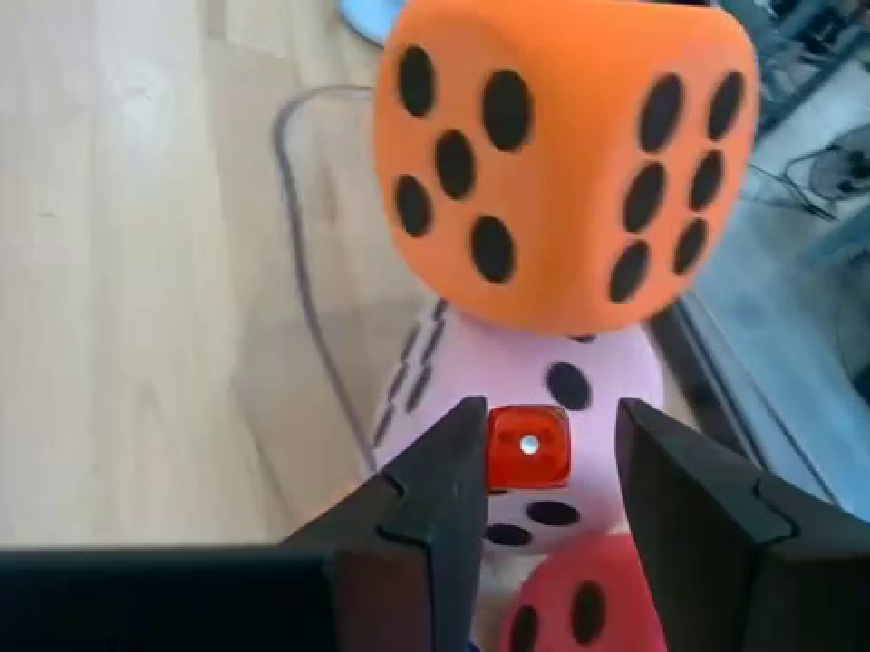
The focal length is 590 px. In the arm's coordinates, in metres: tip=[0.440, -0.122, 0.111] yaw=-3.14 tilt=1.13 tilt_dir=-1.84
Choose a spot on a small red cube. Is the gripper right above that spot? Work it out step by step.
Small red cube: pixel (522, 450)
Spot straight below the gripper: (560, 423)
Error right in the image ≈ -0.009 m
Error up in the image ≈ -0.008 m
Image right, in the arm's axes = (cos(yaw), sin(yaw)) = (cos(-3.14), sin(-3.14)) = (-1.000, -0.002)
Image up, in the arm's axes = (-sin(yaw), cos(yaw)) = (0.002, -1.000)
Move = error right * image right + error up * image up = -0.009 * (-1.000, -0.002) + (-0.008) * (0.002, -1.000) = (0.009, 0.008) m
New position = tip + move = (0.440, -0.122) + (0.009, 0.008) = (0.449, -0.114) m
Distance to move = sqrt(0.009^2 + 0.008^2) = 0.012 m
Lined up (within 0.02 m)? 0.012 < 0.02, so yes
